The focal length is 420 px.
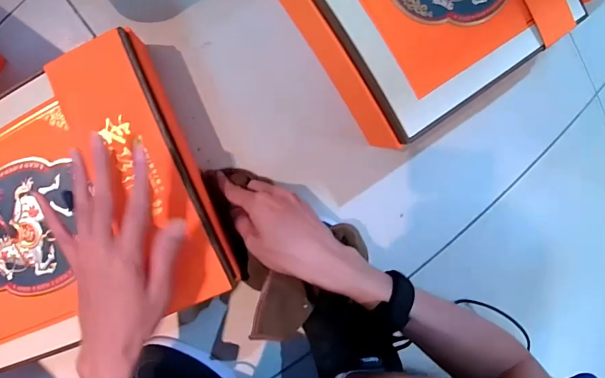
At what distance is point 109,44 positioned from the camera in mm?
340

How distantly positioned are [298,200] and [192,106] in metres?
0.172

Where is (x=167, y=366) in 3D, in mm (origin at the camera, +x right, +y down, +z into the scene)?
(-161, 218, 464)

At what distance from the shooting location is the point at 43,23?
421 millimetres

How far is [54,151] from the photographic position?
0.350 meters

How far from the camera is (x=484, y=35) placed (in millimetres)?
411

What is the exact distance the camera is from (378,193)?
1.739 feet

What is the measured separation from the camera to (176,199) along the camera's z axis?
0.373 m

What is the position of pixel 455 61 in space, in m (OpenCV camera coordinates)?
(0.163, -0.133, 0.408)

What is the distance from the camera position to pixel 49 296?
0.366 metres

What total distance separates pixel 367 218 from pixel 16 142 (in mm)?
415

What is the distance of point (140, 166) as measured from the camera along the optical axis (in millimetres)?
312

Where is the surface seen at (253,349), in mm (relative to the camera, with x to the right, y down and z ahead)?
(-62, 216, 534)

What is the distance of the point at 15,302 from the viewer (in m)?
0.358
